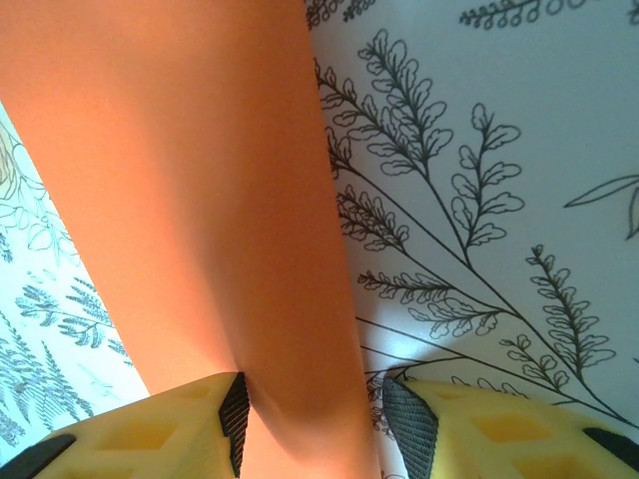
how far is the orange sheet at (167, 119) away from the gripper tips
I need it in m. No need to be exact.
0.07
